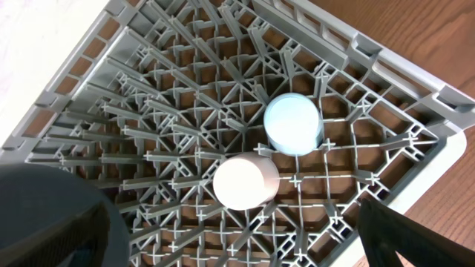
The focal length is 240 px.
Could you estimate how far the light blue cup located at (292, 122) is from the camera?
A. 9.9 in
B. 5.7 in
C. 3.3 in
A.
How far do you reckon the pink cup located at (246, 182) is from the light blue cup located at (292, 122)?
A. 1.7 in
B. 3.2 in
B.
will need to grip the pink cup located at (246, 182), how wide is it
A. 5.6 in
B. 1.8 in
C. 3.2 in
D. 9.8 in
C.
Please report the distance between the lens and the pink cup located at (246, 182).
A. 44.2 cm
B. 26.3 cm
B.
